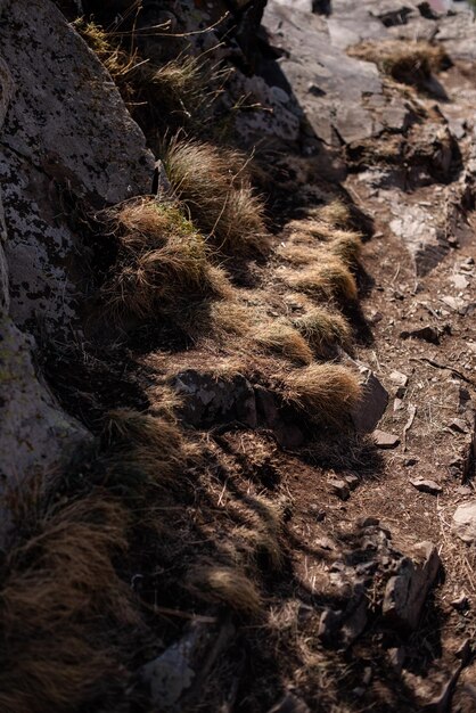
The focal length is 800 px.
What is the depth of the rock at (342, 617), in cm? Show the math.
Opposite edges: (320, 640), (368, 599)
True size ~ 27.8 cm
Apparent size = sqrt((368 - 320)**2 + (640 - 599)**2) = 63 px
Depth = focal length * true size / apparent size = 800 * 27.8 / 63 = 353.0 cm
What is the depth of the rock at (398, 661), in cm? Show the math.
Opposite edges: (398, 646), (398, 672)
True size ~ 11.4 cm
Apparent size = 672 - 646 = 26 px
Depth = focal length * true size / apparent size = 800 * 11.4 / 26 = 350.8 cm
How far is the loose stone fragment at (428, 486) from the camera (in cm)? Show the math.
Opposite edges: (410, 482), (442, 490)
True size ~ 18.4 cm
Apparent size = sqrt((442 - 410)**2 + (490 - 482)**2) = 33 px
Depth = focal length * true size / apparent size = 800 * 18.4 / 33 = 446.1 cm
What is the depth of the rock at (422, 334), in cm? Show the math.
Opposite edges: (400, 332), (440, 338)
True size ~ 28.4 cm
Apparent size = sqrt((440 - 400)**2 + (338 - 332)**2) = 40 px
Depth = focal length * true size / apparent size = 800 * 28.4 / 40 = 568.0 cm
